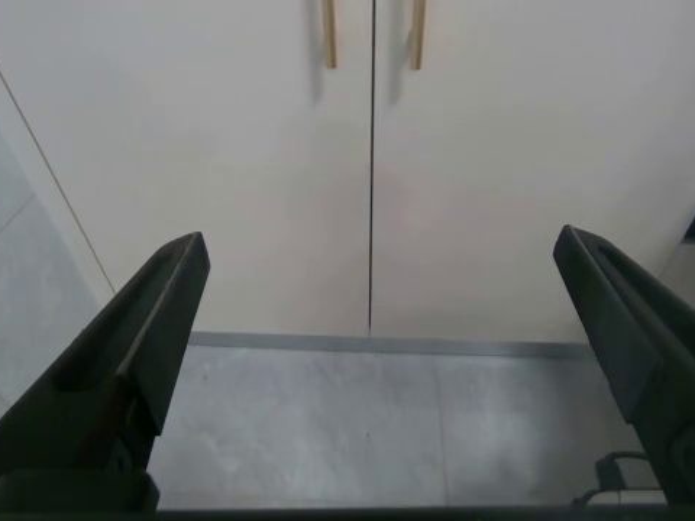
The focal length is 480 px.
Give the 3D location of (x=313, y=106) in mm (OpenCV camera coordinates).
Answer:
(-37, -162, 491)

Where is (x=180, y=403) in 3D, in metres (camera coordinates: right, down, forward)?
(-0.281, 0.237, 0.777)

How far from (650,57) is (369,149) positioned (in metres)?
0.286

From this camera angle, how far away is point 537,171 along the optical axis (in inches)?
20.95

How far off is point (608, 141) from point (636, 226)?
5.45 inches

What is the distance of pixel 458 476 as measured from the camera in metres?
0.691

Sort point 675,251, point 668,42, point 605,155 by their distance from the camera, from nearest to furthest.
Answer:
point 668,42
point 605,155
point 675,251

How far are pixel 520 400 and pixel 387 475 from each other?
26.1 cm

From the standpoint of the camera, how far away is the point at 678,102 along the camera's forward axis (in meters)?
0.470

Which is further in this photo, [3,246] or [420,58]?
[3,246]

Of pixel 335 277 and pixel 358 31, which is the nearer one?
pixel 358 31

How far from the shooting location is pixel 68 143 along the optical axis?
1.750 ft

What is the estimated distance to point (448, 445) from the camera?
72.5 cm

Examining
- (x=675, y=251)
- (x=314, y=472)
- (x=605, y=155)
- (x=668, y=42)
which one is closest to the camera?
(x=668, y=42)

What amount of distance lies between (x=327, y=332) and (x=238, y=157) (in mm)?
325

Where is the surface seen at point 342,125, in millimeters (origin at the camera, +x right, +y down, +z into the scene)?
(-7, -146, 505)

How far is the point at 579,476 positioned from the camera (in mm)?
687

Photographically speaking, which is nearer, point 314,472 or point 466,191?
point 466,191

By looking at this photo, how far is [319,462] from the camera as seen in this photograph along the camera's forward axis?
2.318 feet

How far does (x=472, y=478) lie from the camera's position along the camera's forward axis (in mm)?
689

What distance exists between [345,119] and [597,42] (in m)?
0.251

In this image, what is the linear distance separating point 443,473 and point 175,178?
55.9 cm

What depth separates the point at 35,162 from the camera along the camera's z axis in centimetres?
55.2
